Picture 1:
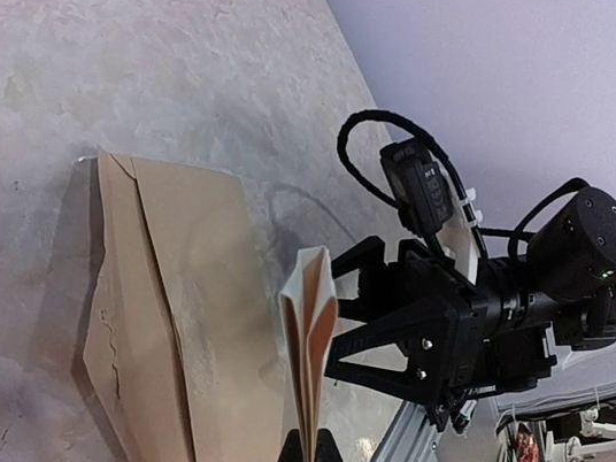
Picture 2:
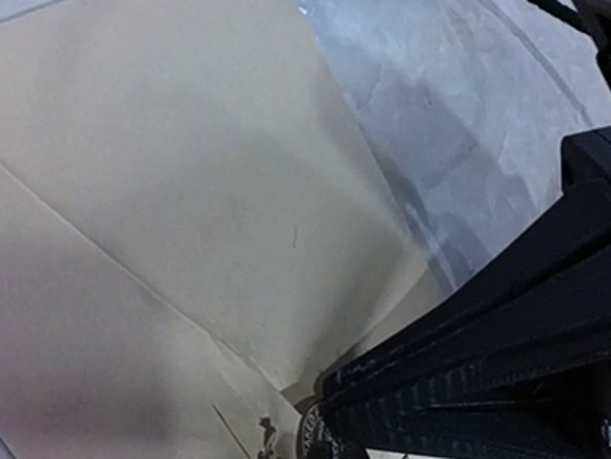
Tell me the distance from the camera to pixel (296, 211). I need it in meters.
0.13
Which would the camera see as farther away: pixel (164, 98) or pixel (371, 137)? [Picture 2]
pixel (371, 137)
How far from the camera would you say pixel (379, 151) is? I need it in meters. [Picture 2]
0.15
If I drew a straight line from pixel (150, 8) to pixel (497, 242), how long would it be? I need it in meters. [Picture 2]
0.13
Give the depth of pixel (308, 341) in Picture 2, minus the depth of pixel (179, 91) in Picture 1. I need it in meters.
-0.15
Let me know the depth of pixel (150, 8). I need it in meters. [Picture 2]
0.11
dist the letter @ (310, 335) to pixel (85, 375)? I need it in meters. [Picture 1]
0.13
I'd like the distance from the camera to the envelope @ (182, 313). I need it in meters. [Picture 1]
0.22
